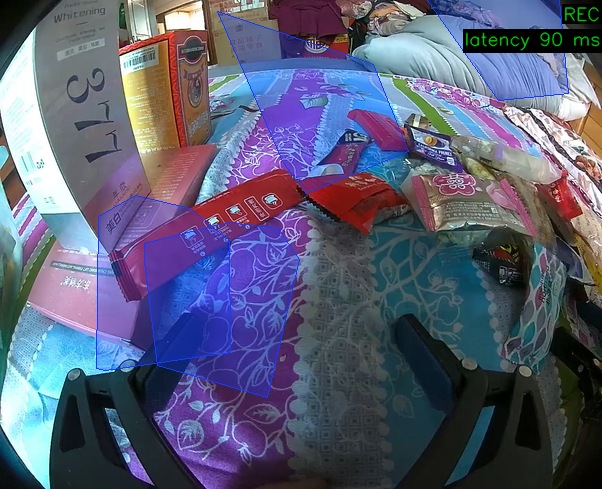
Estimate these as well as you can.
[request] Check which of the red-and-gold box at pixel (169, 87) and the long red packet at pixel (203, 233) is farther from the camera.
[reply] The red-and-gold box.
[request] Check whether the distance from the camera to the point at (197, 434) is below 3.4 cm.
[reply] No.
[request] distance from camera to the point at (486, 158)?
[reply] Approx. 13.3 cm.
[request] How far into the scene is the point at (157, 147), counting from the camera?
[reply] Approx. 17.7 cm.
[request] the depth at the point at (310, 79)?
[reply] Approx. 41.6 cm.
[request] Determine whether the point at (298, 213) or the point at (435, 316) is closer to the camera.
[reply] The point at (435, 316).
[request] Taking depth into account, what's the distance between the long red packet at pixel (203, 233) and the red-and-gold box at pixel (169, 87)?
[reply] Approx. 14.2 cm.
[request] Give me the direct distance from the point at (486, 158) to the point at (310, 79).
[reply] Approx. 43.8 cm.
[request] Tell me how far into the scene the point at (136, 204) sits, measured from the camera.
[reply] Approx. 12.2 cm.
